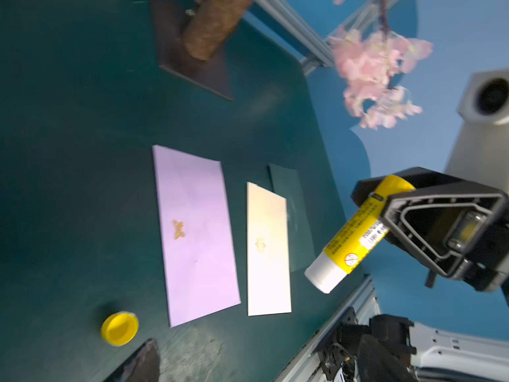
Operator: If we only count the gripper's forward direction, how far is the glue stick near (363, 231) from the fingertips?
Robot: I'd say 7.1 centimetres.
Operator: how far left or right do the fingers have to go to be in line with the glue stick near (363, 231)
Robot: Maybe 7.3 centimetres to the right.
